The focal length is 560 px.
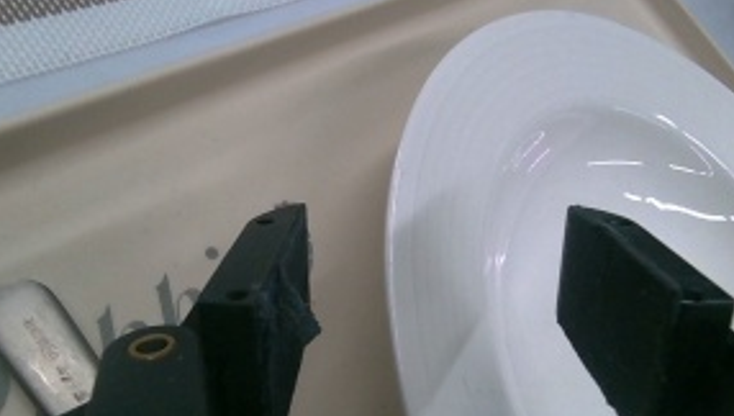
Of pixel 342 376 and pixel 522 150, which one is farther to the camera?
pixel 522 150

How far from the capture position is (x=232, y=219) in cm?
13.6

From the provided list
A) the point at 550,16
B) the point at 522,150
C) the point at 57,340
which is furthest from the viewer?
the point at 550,16

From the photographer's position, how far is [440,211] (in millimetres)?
112

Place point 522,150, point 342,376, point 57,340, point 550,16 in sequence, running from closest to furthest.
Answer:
point 57,340, point 342,376, point 522,150, point 550,16

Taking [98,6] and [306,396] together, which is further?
[98,6]

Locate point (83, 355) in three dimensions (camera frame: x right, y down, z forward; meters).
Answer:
(-0.056, 0.029, 0.109)

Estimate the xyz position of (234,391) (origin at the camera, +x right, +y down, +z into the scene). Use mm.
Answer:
(-17, 24, 71)

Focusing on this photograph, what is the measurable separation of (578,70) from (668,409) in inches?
4.86

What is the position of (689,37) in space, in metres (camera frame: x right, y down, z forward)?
(0.164, -0.086, 0.283)

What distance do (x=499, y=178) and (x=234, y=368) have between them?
9.0 cm

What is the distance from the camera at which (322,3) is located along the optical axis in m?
0.189

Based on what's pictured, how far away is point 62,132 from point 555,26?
0.139m

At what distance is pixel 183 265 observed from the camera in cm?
12.6

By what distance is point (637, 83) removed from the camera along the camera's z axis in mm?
183

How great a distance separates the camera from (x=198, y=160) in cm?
13.9

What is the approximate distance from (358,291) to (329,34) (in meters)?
0.079

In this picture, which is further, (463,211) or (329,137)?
(329,137)

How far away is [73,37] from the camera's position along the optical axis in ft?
0.470

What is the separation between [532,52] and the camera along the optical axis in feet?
0.542

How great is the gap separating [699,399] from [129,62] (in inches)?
5.68

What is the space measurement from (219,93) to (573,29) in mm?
110

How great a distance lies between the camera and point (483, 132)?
0.139 meters
